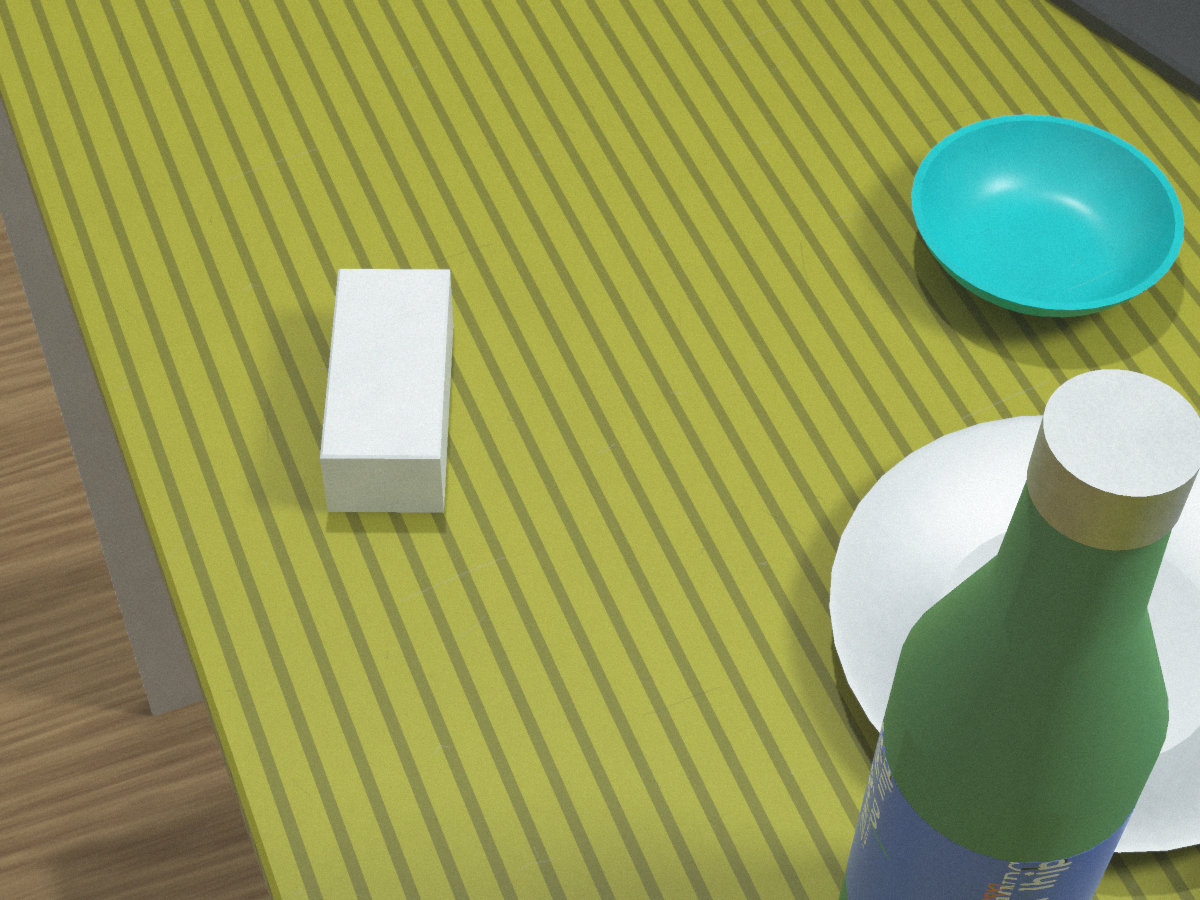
1. distance from camera to the box near column 388, row 391? Answer in m. Round it. Tell me briefly.
That's 0.64 meters.
2. Find the distance between the bowl near column 1047, row 215 and the camera. Answer in m. Round it. Tell me briefly.
0.73 meters from the camera.
3. Can you see whether the bottle near column 1037, row 670 or the spot at column 513, row 340 is farther from the camera? Tell me briefly.
Farther: the spot at column 513, row 340
4. Distance from camera: which is greater, the spot at column 359, row 11 or the spot at column 917, row 663? Tell me briefly.
Farther: the spot at column 359, row 11
5. In this picture, how far from the camera is the spot at column 1196, row 789? Answer in m. Round it. Tell me briefly.
It's about 0.58 meters away.
6. The spot at column 323, row 192: less than 0.4 meters from camera? True or false?
false
